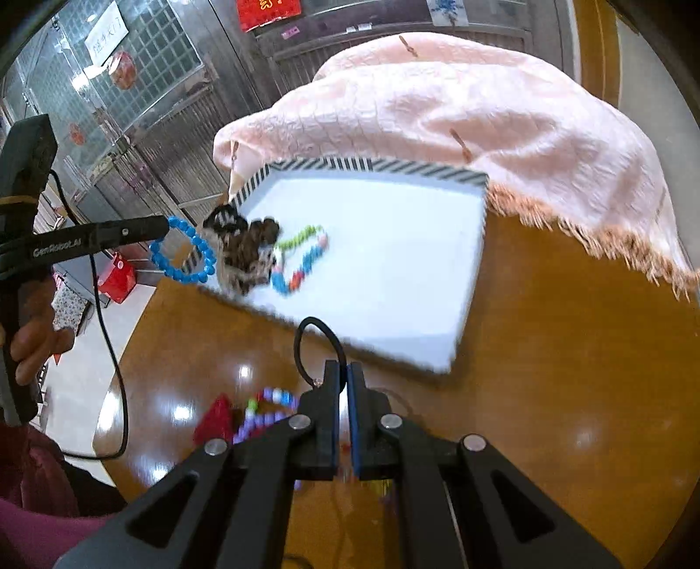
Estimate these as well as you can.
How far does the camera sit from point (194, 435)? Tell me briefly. Approximately 20.8 cm.
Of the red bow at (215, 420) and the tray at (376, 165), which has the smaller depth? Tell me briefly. I'd say the red bow.
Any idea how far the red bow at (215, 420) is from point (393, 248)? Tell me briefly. Around 24.0 cm.
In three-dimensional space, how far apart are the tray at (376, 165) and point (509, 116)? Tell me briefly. 18.4 cm
